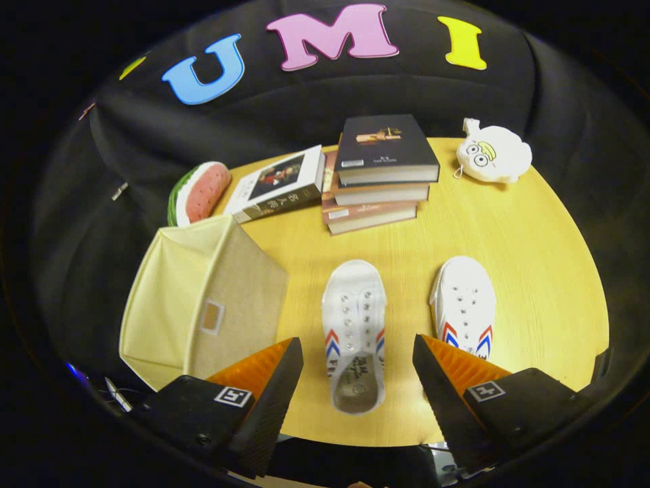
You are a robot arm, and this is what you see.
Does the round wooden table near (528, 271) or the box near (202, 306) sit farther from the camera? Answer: the round wooden table
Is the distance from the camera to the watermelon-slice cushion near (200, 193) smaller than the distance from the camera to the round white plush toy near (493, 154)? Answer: no
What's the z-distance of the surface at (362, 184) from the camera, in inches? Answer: 14.2 inches
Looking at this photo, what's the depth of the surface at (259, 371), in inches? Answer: 3.8 inches
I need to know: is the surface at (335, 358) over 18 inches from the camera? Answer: no
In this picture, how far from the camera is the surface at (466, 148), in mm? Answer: 391 millimetres
